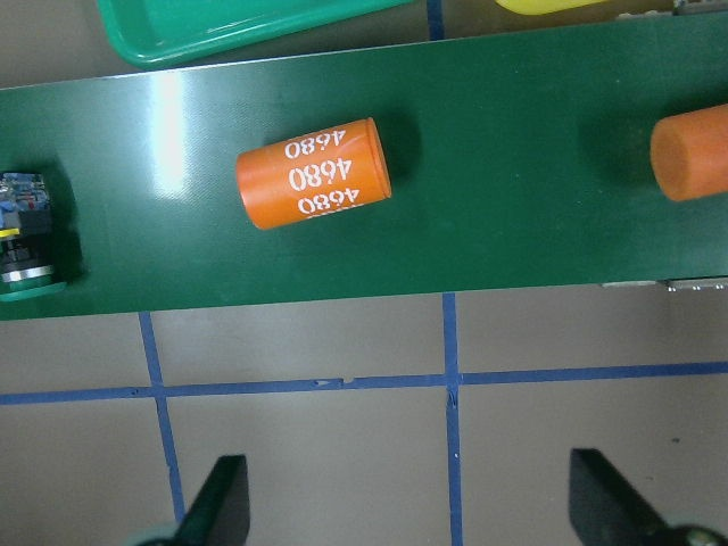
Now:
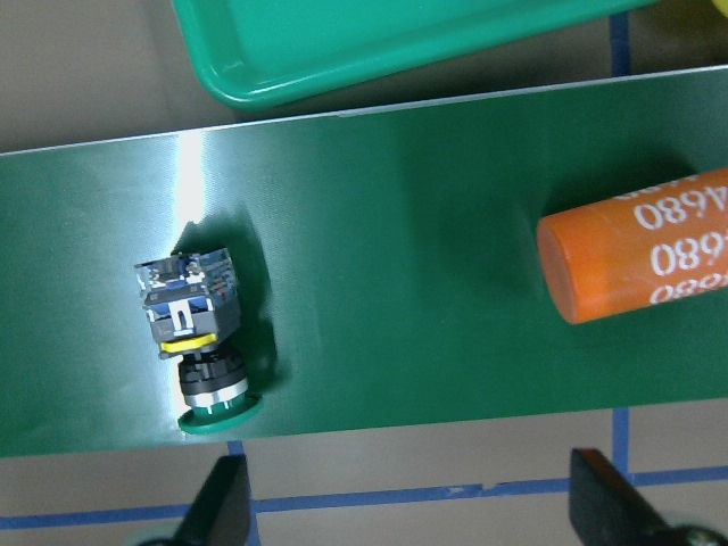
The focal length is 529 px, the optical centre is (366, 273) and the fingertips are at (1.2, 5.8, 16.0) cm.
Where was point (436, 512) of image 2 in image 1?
[308, 401]
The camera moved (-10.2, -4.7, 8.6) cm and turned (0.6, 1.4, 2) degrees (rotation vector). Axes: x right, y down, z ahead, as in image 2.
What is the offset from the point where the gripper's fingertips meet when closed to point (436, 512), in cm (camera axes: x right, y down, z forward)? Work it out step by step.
Match in image 1: (308, 401)
Lens distortion: small
With the camera's turn undone = (308, 401) rotated by (-0.6, -1.4, -2) degrees = (299, 409)
Shift in x = 299 - 436 = -137 px
Pixels from centre = 299 - 366 = -67 px
Depth = (focal length * move right - pixels from centre * move ahead) / shift = (529 * (-10.2) - (-67) * 8.6) / (-137) = (-5395.8 - (-576.2)) / (-137) = -4819.6 / (-137) = 35.2 cm
Right of the camera = (x - centre x) * depth / focal length = (436 - 366) * 35.2 / 529 = 4.7 cm
Down from the camera = (y - centre y) * depth / focal length = (512 - 273) * 35.2 / 529 = 15.9 cm
From the fingertips = (right, down, depth) - fingertips = (4.7, 15.9, 35.2) - (1.2, 5.8, 16.0) = (3.5, 10.1, 19.2) cm
Between the fingers? no
